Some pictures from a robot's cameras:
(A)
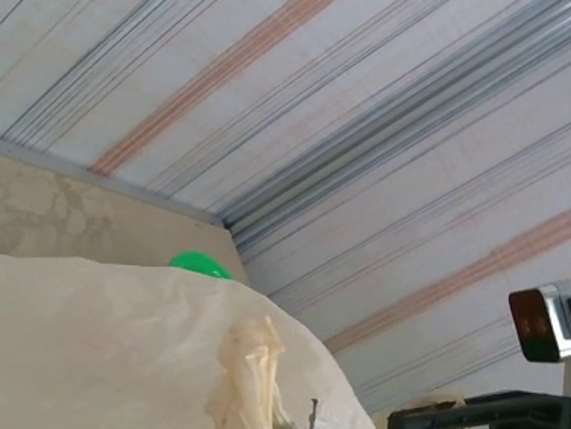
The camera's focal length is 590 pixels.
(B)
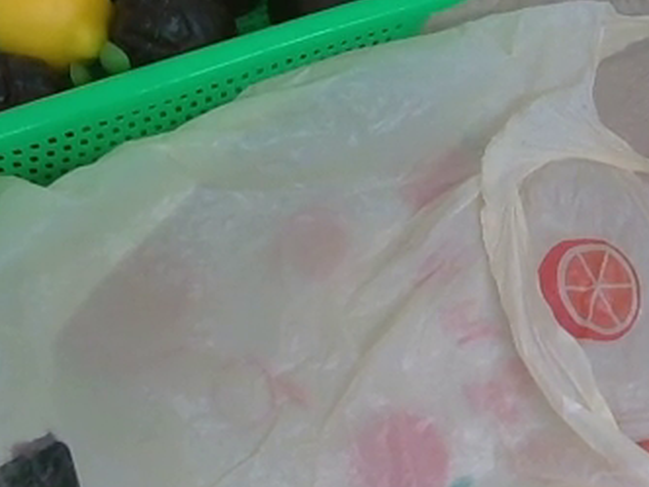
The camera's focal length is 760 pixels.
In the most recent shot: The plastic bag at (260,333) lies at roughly 0.366 m from the camera.
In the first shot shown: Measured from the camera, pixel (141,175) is 0.805 m away.
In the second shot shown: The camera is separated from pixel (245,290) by 0.375 m.
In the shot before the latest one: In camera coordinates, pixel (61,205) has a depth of 0.636 m.
